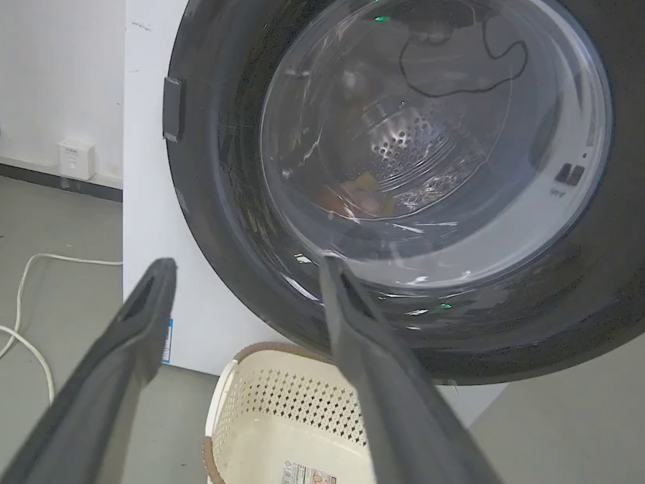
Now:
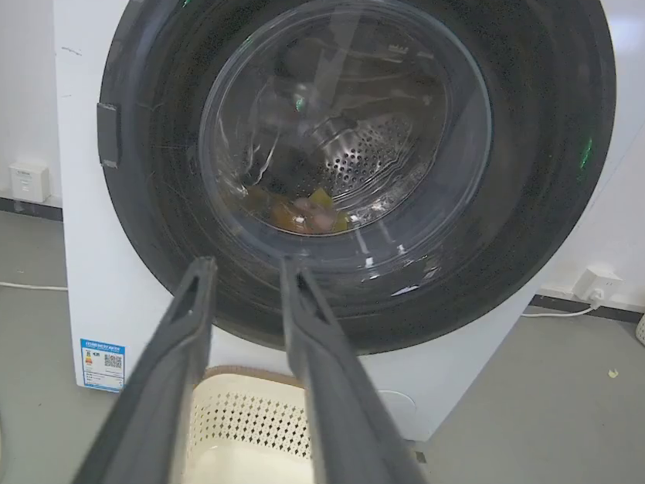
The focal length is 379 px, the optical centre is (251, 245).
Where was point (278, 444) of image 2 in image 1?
[317, 422]
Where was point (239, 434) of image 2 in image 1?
[279, 409]
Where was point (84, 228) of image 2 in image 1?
[141, 202]
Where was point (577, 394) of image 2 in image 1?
[621, 394]
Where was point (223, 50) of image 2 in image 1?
[291, 26]
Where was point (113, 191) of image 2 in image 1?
[173, 165]
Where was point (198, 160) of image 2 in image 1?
[256, 137]
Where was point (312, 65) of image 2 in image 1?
[379, 42]
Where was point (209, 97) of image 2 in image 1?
[272, 74]
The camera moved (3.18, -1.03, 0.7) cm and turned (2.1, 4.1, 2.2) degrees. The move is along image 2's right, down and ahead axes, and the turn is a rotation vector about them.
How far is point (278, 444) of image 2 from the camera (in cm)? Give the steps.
Match in image 1: (317, 422)
Lens distortion: small
With the camera's turn undone = (317, 422) rotated by (-2.1, -4.1, -2.2) degrees = (297, 435)
Shift in x = 297 - 278 = 19 px
Pixels from centre = 297 - 251 = 46 px
Depth = (focal length × move right - pixels from centre × move ahead) / shift = (379 × 3.18 - 46 × 0.7) / 19 = (1205.22 - 32.2) / 19 = 1173.02 / 19 = 61.7 cm
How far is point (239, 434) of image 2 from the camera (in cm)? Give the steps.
Match in image 1: (279, 409)
Lens distortion: small
With the camera's turn undone = (279, 409) rotated by (-2.1, -4.1, -2.2) degrees = (259, 424)
Shift in x = 259 - 239 = 20 px
Pixels from centre = 259 - 251 = 8 px
Depth = (focal length × move right - pixels from centre × move ahead) / shift = (379 × 3.18 - 8 × 0.7) / 20 = (1205.22 - 5.6) / 20 = 1199.62 / 20 = 60.0 cm
